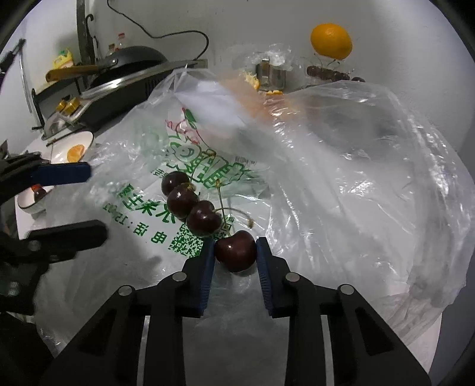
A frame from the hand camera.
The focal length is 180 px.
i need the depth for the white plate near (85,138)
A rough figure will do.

In camera coordinates, the white plate near (85,138) has a depth of 23cm.

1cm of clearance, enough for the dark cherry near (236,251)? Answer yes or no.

no

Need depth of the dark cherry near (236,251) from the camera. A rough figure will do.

The dark cherry near (236,251) sits 11cm from the camera.

